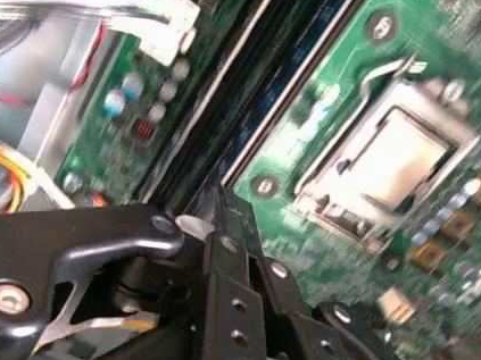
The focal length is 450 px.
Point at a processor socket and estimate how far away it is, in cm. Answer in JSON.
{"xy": [409, 139], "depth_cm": 18.1}
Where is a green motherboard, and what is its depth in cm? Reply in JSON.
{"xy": [452, 167], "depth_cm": 18.7}
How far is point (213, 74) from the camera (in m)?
0.164
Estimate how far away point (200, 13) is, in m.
0.158
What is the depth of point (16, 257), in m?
0.083
